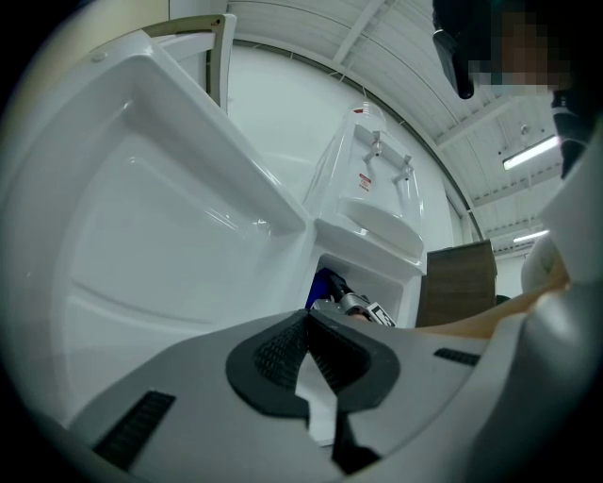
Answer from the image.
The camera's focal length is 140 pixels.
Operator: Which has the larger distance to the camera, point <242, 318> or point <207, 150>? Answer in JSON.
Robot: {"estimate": "point <242, 318>"}
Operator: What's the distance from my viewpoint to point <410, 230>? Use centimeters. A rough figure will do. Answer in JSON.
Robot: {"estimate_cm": 22}
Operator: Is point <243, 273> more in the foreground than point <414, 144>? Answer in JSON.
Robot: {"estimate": true}
